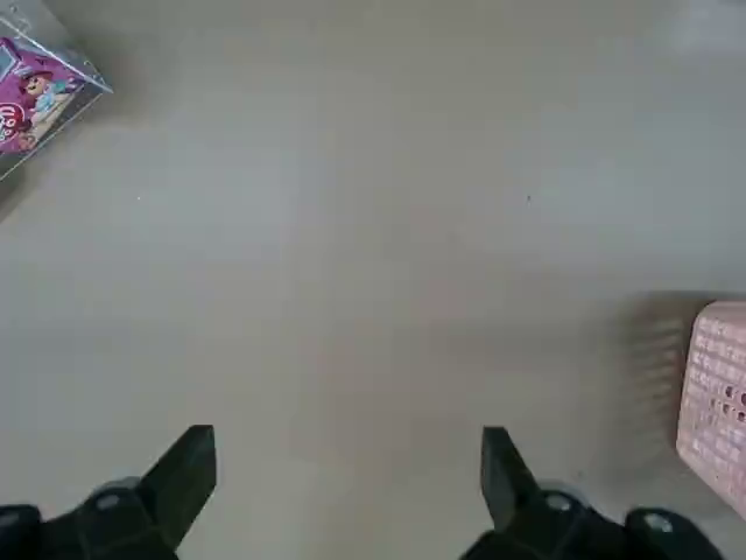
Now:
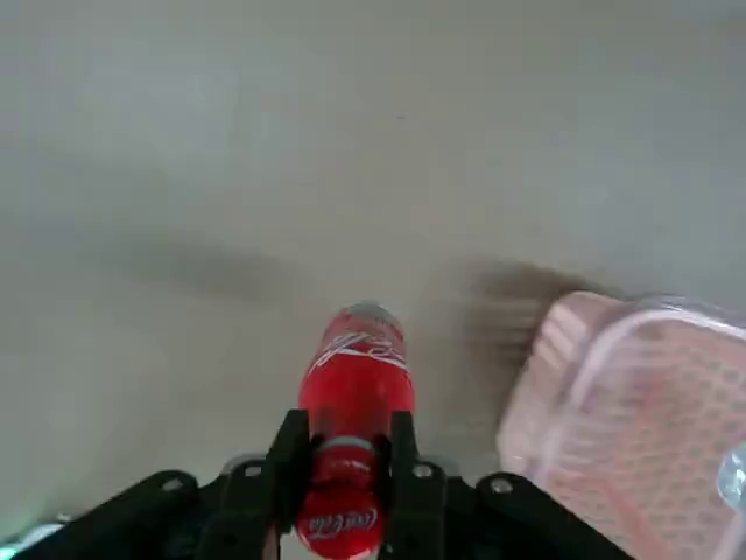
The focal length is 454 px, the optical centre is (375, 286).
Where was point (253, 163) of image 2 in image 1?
[413, 262]
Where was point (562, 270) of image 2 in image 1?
[694, 288]
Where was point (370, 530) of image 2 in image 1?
out of view
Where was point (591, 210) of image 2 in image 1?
[707, 233]
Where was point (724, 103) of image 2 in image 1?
out of view
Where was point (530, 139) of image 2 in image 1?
[642, 188]
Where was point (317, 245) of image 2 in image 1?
[480, 317]
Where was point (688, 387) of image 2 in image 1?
out of view
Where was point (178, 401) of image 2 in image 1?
[379, 485]
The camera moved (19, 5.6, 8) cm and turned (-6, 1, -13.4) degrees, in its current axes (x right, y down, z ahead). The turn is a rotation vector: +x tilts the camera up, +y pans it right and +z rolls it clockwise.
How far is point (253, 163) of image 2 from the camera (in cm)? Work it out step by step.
In image 1: (413, 262)
Lens distortion: small
Without the rotation = (413, 262) rotated by (6, -1, 13.4) degrees = (416, 223)
Disparity in x = 416 - 253 = 163 px
Pixels from centre = 416 - 375 = 41 px
Depth = (focal length · move right - pixels from centre · move ahead) / disparity = (454 · 19 - 41 · 8) / 163 = (8626 - 328) / 163 = 8298 / 163 = 50.9 cm
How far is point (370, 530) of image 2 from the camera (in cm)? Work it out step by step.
In image 1: out of view, so can't triangulate
Estimated depth ≈ 12.7 cm
